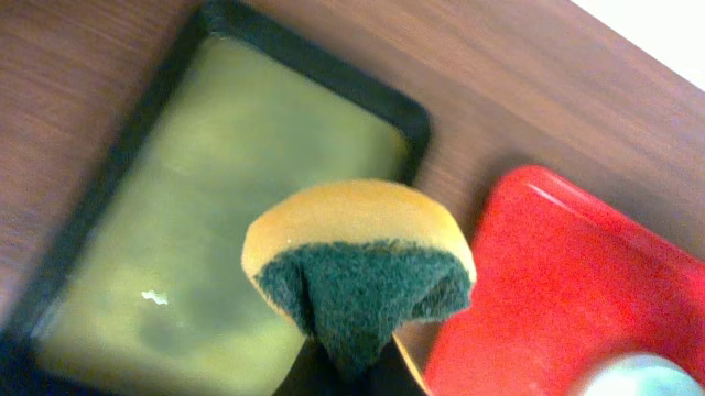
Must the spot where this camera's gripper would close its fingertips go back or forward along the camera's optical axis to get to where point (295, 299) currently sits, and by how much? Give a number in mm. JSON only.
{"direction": "back", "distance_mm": 25}

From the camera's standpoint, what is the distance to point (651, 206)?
373 mm

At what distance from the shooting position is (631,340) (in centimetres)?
34.8

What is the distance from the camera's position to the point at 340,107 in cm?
28.6

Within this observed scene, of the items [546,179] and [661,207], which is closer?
[546,179]

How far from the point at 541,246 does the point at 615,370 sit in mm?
141

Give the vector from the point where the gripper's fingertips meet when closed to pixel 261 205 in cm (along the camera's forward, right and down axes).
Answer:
(16.7, -6.7, -2.9)

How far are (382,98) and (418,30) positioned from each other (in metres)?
0.09

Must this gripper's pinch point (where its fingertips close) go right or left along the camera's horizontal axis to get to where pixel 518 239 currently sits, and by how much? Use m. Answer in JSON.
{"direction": "right", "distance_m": 0.149}

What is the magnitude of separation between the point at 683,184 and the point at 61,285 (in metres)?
0.57

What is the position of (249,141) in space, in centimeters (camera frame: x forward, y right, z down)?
(26.4, -7.7, -4.3)

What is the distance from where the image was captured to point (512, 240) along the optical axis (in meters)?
0.32

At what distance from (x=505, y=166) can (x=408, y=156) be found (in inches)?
3.88

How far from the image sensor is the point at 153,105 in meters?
0.24

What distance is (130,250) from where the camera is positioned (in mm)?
237

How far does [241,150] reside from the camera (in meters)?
0.26

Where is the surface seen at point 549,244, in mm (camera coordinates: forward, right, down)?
(330, 181, 43)

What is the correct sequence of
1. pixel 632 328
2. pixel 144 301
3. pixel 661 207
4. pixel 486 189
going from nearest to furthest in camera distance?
pixel 144 301 → pixel 486 189 → pixel 632 328 → pixel 661 207

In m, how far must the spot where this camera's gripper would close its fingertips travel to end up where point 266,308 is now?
0.18

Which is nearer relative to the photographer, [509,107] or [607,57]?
[509,107]

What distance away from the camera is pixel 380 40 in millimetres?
305

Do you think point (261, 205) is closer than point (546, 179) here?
Yes

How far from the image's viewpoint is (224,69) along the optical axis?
0.26 meters

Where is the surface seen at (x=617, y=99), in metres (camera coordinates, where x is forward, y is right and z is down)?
(0.373, 0.278, -0.105)

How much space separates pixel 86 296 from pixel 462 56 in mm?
347

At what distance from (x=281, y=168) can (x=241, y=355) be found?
0.14 m

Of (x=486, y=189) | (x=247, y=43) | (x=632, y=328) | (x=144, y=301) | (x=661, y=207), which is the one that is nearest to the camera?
(x=144, y=301)
